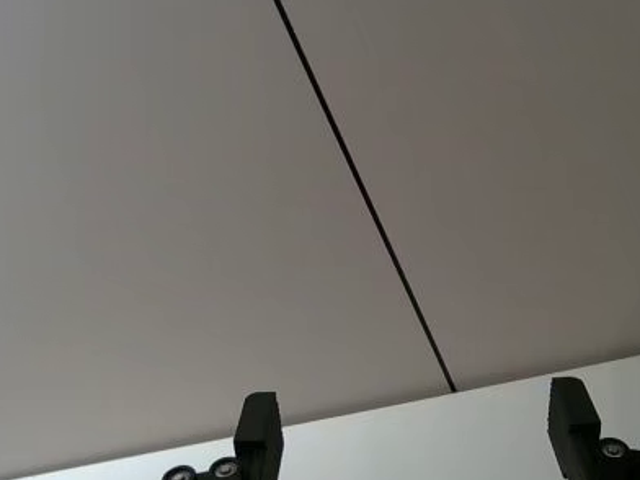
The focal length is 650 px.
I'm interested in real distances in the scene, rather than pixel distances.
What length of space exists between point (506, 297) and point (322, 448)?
0.683 ft

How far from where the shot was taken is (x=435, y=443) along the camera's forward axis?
1.647ft

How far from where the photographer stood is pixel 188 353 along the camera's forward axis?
2.014 feet

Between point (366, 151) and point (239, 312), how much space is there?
0.20 m

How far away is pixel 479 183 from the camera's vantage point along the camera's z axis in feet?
1.50

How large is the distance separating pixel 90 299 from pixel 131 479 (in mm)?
185

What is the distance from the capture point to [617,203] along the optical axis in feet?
1.43

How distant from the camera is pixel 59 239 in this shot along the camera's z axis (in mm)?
587

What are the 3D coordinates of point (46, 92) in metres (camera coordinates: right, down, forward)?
(-0.208, -0.114, 0.519)

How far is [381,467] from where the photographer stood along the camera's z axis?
19.97 inches

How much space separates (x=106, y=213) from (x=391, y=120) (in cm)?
25.8

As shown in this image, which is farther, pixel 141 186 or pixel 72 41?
pixel 141 186

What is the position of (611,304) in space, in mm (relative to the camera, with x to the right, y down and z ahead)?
(225, 50, 474)

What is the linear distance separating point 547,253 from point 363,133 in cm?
16.5

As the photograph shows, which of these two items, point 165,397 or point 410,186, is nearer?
point 410,186

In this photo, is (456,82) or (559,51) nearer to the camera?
(559,51)

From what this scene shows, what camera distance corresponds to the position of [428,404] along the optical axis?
547 millimetres

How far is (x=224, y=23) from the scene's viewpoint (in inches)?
17.89

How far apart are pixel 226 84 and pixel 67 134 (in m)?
0.15

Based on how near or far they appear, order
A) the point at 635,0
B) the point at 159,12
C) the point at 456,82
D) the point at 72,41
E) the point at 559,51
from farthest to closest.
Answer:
the point at 72,41, the point at 159,12, the point at 456,82, the point at 559,51, the point at 635,0

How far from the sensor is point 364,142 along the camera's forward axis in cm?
46.7

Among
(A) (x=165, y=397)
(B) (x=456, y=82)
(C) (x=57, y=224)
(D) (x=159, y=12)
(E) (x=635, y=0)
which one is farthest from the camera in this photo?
(A) (x=165, y=397)

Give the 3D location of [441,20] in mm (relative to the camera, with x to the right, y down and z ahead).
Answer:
(79, -143, 412)
